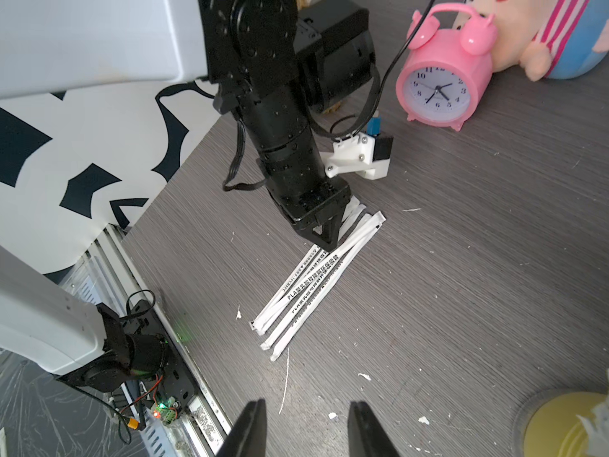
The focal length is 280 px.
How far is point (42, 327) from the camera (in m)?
0.28
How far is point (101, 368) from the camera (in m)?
0.35
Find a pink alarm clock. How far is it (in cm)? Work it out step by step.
Location: (445, 76)
Edges: (409, 53), (490, 79)
Span in pixels = √((490 - 409)² + (79 - 53)²) = 85 px
True span ≈ 9.6 cm
Depth = focal length × true span / span in pixels = 280 × 9.6 / 85 = 31.6 cm
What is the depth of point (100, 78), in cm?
16.4
